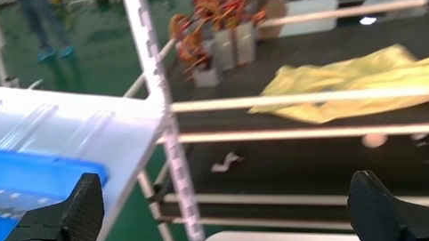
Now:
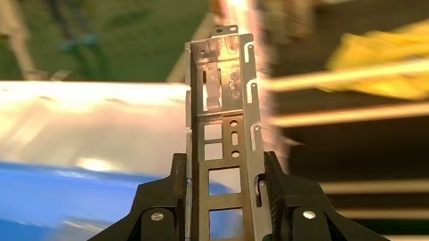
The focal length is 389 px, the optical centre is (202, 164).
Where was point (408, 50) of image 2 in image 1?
[322, 83]
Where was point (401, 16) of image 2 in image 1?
[326, 54]
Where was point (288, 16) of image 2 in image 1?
[234, 46]
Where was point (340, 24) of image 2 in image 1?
[275, 56]
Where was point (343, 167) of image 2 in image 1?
[273, 181]
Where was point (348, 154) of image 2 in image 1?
[279, 170]
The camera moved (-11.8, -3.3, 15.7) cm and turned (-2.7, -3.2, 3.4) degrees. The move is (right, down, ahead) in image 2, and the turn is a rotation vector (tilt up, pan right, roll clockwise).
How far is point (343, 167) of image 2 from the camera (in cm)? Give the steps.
In image 1: (273, 181)
Lens distortion: small
Corrected for the turn = (273, 181) rotated by (2.7, 3.2, -3.4) degrees = (296, 158)
Parallax in x = 296 - 343 = -47 px
Pixels from centre = 296 - 202 = 94 px
Depth = (focal length * move right - pixels from centre * move ahead) / parallax = (389 * (-11.8) - 94 * 15.7) / (-47) = (-4590.2 - 1475.8) / (-47) = -6066 / (-47) = 129.1 cm
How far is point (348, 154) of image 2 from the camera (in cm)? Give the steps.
In image 1: (279, 170)
Lens distortion: small
Corrected for the turn = (279, 170) rotated by (2.7, 3.2, -3.4) degrees = (302, 146)
Parallax in x = 302 - 348 = -46 px
Pixels from centre = 302 - 202 = 100 px
Depth = (focal length * move right - pixels from centre * move ahead) / parallax = (389 * (-11.8) - 100 * 15.7) / (-46) = (-4590.2 - 1570) / (-46) = -6160.2 / (-46) = 133.9 cm
